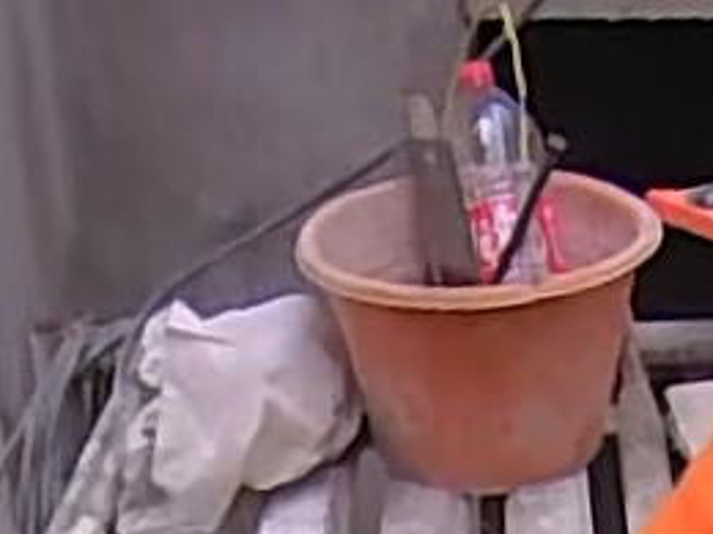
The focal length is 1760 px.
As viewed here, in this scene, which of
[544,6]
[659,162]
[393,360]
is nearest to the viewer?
[393,360]

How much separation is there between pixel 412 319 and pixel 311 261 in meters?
0.122

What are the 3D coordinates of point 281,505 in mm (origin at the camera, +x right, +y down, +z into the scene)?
(-57, 181, 1351)

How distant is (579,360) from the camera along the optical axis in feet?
4.523

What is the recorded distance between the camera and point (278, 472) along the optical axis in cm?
135.9

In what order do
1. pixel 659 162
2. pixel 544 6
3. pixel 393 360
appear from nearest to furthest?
1. pixel 393 360
2. pixel 544 6
3. pixel 659 162

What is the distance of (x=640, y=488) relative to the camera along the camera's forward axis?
137.0cm

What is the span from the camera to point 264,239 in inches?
69.59

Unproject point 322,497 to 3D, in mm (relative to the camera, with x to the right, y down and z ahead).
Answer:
(-26, 178, 1370)

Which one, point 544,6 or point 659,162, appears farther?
point 659,162

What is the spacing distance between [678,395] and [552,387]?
0.326 ft

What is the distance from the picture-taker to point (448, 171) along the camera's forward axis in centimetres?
124.4

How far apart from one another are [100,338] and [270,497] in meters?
0.385

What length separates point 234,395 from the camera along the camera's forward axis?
1316 millimetres

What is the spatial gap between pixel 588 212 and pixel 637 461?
20.7 centimetres

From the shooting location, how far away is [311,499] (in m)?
1.362

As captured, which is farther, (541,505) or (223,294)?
(223,294)

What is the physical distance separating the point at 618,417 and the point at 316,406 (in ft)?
0.838

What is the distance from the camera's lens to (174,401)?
130.1cm

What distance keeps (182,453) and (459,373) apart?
0.211m

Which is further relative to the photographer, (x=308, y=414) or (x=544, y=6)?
(x=544, y=6)

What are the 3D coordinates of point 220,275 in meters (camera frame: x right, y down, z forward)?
(-0.134, 0.008, 1.773)

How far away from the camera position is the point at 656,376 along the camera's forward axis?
1533 mm
